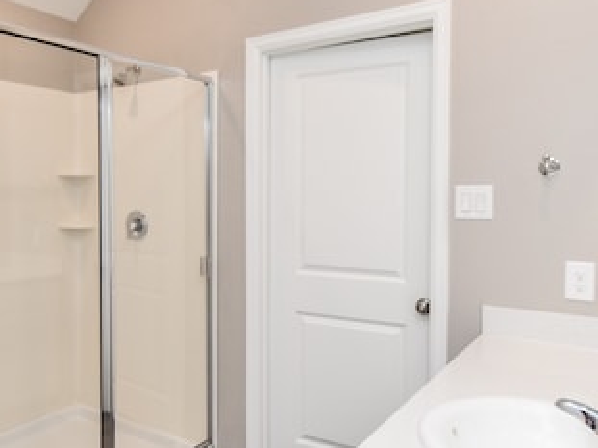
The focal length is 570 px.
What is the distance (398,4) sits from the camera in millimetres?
2210

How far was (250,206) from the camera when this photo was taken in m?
2.55

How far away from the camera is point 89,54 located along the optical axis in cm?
213

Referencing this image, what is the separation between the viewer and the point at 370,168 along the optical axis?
94.6 inches

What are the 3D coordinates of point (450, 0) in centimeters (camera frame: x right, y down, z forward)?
(52, -80, 212)

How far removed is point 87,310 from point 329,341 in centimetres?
128

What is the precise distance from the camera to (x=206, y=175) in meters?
2.65

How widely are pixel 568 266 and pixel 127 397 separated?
1965 millimetres

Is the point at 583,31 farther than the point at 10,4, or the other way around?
the point at 10,4

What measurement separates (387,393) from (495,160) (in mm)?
1028

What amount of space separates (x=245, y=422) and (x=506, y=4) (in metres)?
1.99

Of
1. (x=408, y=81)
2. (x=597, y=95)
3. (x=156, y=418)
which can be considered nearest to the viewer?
(x=597, y=95)

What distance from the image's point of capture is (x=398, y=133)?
234cm

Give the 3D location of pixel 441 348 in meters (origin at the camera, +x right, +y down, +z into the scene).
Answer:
(0.49, 0.45, 2.20)

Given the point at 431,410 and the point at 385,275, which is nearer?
the point at 431,410

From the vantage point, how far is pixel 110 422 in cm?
233

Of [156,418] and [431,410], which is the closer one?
[431,410]

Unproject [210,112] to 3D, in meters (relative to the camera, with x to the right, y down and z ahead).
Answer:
(-0.43, -0.53, 2.61)

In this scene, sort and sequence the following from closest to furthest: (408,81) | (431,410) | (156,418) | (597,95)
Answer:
(431,410) → (597,95) → (408,81) → (156,418)

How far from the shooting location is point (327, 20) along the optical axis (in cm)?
235

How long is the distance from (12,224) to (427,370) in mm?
2025

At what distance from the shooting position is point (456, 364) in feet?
5.76

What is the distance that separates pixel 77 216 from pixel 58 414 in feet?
3.59
